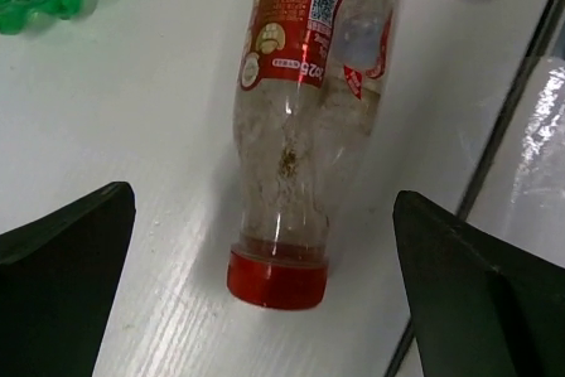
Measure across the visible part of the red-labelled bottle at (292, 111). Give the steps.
Real span ≈ 5.9 cm
Endpoints: (235, 101), (372, 127)
Span in pixels = √((372 − 235)² + (127 − 101)²) = 139 px
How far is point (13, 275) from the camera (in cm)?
8.7
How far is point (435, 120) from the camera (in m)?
0.23
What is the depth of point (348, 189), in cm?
22.0
